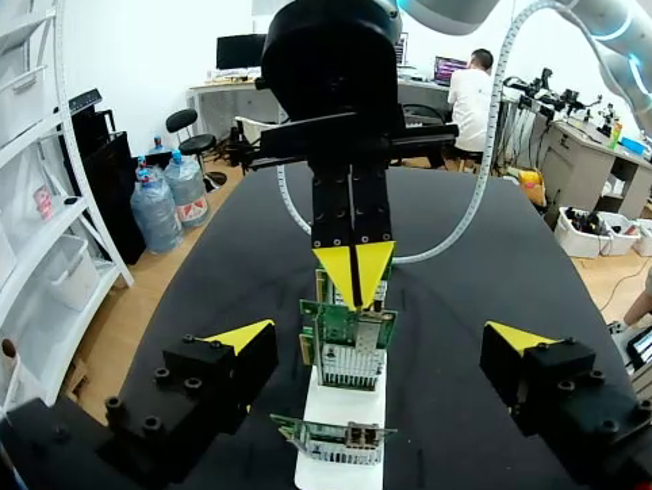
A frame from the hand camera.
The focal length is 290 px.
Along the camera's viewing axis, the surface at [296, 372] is 29 centimeters out.
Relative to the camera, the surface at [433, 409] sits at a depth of 25 centimeters.
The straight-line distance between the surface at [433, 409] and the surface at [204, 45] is 320 centimeters.
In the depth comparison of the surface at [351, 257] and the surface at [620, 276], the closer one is the surface at [351, 257].
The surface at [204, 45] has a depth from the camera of 218 centimeters.
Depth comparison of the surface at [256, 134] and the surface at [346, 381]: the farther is the surface at [256, 134].
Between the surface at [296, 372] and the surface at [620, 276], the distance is 222 centimeters.
